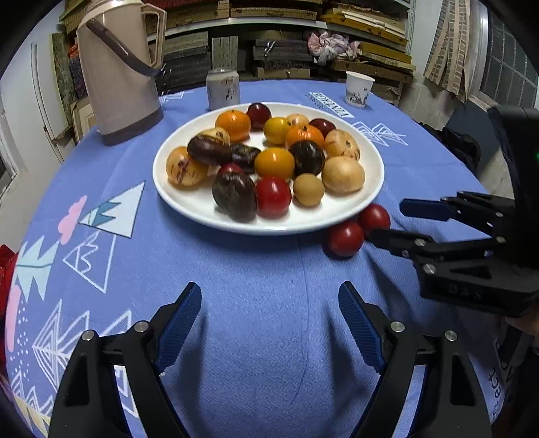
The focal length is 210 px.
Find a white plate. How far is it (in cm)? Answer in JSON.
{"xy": [197, 204], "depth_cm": 18.3}
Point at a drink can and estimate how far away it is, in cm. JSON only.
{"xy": [221, 81], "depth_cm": 30.2}
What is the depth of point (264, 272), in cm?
15.8
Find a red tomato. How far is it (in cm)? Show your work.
Pixel: (274, 195)
Edges: (271, 177), (277, 216)
Size in pixels = √((277 − 271)² + (216 − 177)²) = 39 px
Real size ≈ 3.2 cm
Depth = focal length × real size / size in pixels = 210 × 3.2 / 39 = 17.2 cm
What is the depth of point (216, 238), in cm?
17.6
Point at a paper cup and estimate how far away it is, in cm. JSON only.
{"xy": [358, 84], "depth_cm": 36.7}
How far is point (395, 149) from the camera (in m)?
0.291
